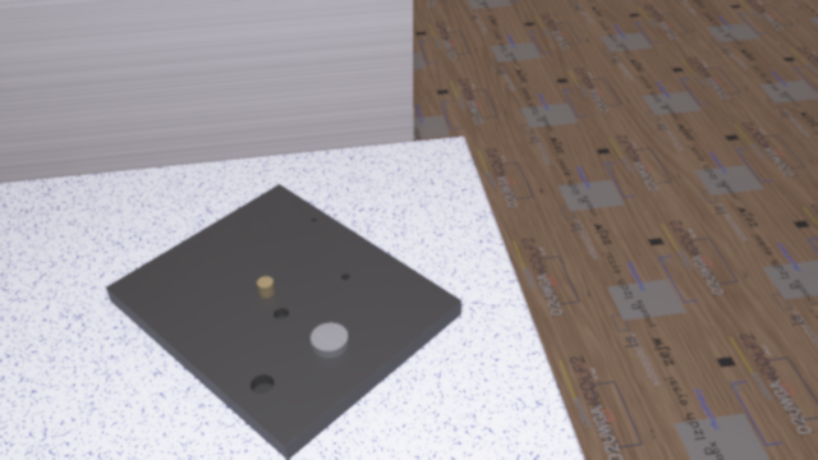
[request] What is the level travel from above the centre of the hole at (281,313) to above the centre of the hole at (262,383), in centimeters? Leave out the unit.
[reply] 5.7
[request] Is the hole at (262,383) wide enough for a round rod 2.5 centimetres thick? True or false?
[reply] false
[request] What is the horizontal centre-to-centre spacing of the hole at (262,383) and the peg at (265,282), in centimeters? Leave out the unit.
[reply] 7.7
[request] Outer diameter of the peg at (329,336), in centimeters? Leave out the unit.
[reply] 2.3
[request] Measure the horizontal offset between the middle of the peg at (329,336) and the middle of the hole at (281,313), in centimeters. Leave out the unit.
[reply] 4.2
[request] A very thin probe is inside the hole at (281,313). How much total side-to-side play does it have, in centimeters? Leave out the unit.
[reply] 1.0
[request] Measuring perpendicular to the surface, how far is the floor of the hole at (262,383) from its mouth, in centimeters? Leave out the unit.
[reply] 0.9
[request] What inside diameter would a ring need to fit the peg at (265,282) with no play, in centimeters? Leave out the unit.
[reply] 1.0
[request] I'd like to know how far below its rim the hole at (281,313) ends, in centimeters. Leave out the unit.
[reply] 0.7
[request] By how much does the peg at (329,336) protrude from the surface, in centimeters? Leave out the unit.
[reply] 0.7
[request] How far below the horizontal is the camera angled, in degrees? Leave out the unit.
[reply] 41
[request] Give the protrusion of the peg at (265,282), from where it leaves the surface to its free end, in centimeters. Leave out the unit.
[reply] 1.0
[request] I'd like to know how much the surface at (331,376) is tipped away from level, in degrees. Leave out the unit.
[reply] 0
